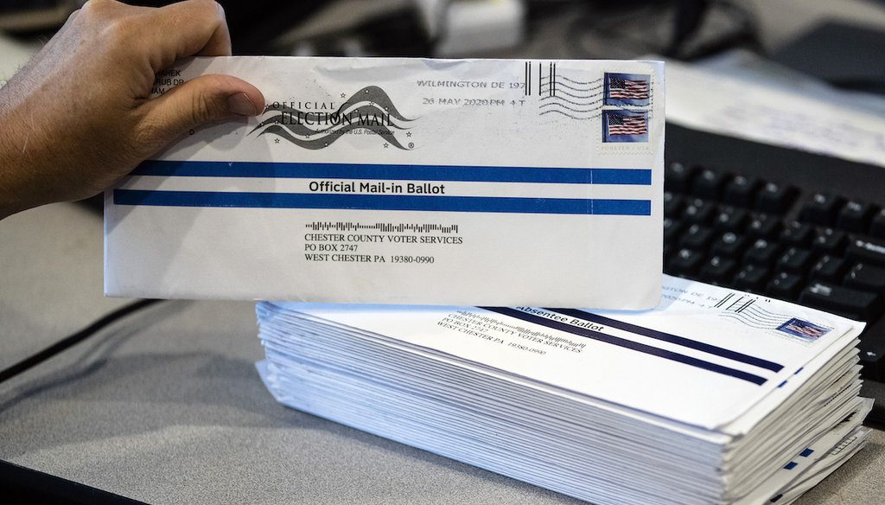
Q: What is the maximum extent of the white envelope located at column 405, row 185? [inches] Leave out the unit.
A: 9.5
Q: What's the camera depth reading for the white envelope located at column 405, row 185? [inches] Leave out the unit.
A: 23.0
